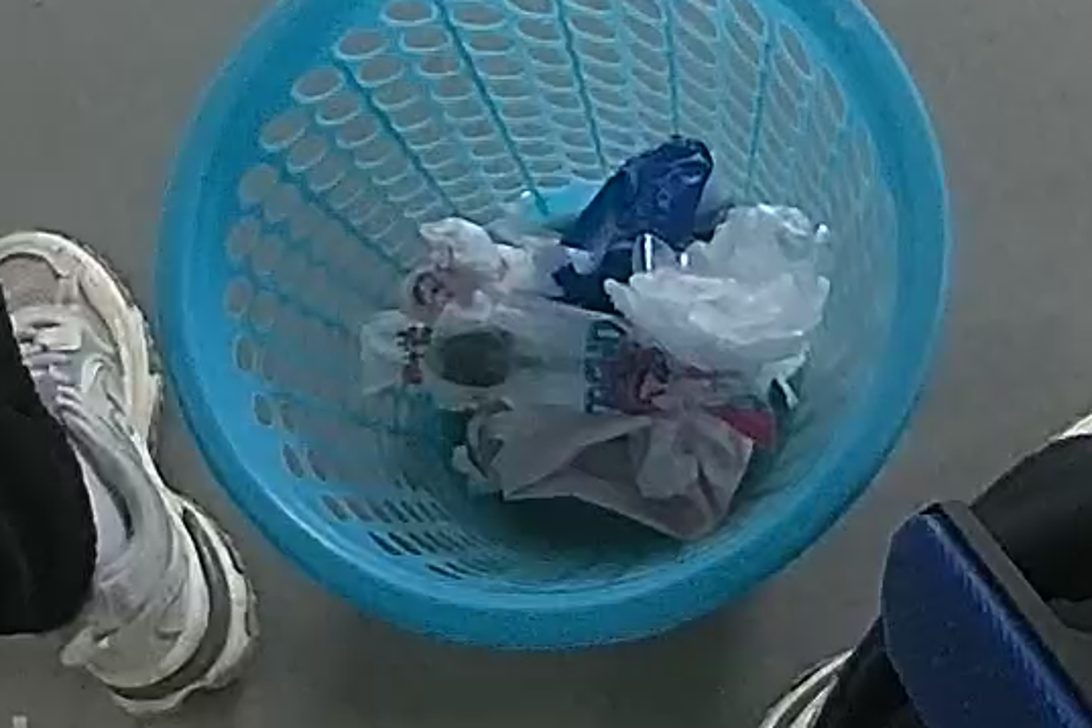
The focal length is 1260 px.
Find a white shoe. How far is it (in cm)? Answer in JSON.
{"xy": [159, 635], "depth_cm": 58.7}
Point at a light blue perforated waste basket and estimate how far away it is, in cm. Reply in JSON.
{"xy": [509, 39], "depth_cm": 52.5}
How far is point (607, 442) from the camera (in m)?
0.545
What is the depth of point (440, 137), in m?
0.571
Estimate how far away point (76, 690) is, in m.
0.652
